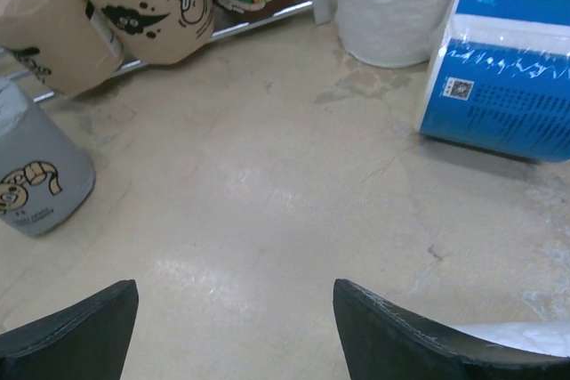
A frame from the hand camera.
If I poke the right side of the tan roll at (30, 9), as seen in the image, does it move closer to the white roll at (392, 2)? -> no
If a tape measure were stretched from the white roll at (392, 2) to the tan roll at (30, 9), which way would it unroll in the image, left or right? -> left
